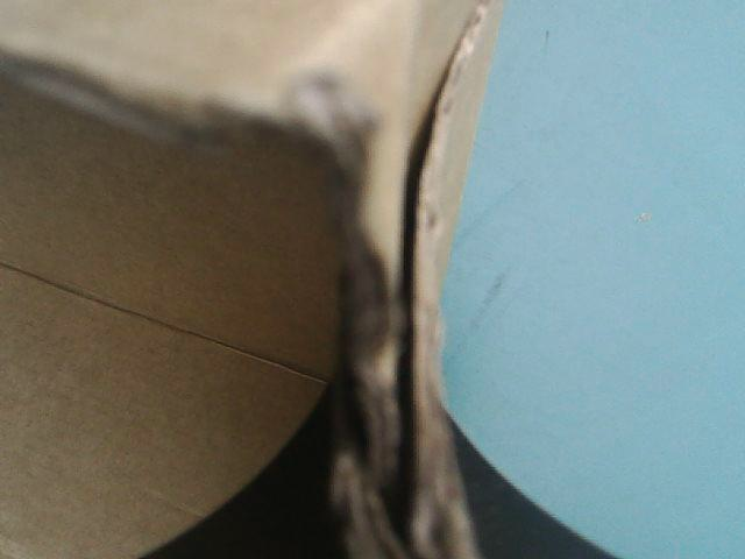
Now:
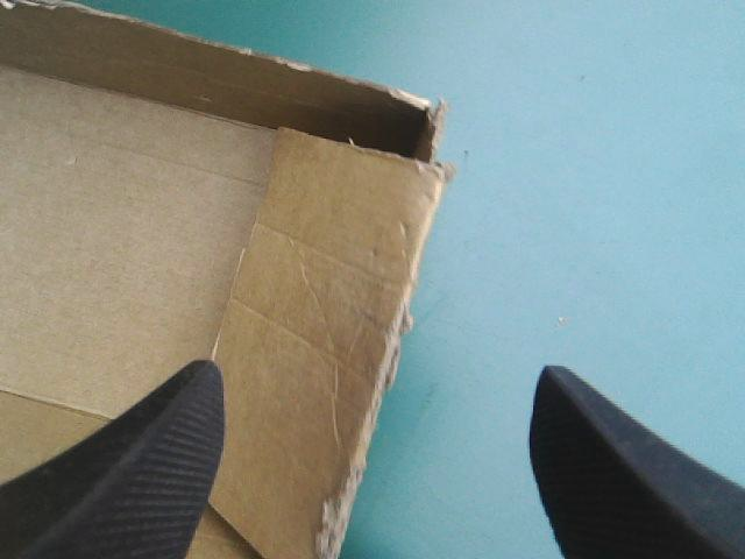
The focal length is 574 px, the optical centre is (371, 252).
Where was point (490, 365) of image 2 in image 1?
[562, 259]
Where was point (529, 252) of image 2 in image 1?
[613, 139]
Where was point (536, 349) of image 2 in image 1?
[613, 246]
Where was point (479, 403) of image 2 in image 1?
[547, 299]
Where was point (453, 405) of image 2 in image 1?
[519, 300]
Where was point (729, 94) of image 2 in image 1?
out of view
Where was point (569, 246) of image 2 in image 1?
[659, 135]
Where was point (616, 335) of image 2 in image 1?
[703, 235]
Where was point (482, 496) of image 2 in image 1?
[545, 395]
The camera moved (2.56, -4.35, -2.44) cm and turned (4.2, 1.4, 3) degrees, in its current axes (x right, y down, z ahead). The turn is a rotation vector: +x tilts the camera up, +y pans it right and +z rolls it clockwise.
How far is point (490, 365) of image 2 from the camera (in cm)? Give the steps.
Match in image 1: (562, 259)
Lens distortion: small
Corrected for the turn = (562, 259) rotated by (-4.2, -1.4, -3) degrees = (548, 291)
Shift in y = 291 - 365 = -74 px
Pixels from centre = 291 - 252 = 39 px
Depth = (focal length · move down - pixels from centre · move ahead) / shift = (574 · (-4.35) - 39 · (-2.44)) / (-74) = (-2496.9 - (-95.16)) / (-74) = -2401.74 / (-74) = 32.5 cm
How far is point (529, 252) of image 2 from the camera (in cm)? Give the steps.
Match in image 1: (613, 139)
Lens distortion: small
Corrected for the turn = (613, 139) rotated by (-4.2, -1.4, -3) degrees = (589, 171)
Shift in y = 171 - 252 = -81 px
Pixels from centre = 171 - 252 = -81 px
Depth = (focal length · move down - pixels from centre · move ahead) / shift = (574 · (-4.35) - (-81) · (-2.44)) / (-81) = (-2496.9 - 197.64) / (-81) = -2694.54 / (-81) = 33.3 cm
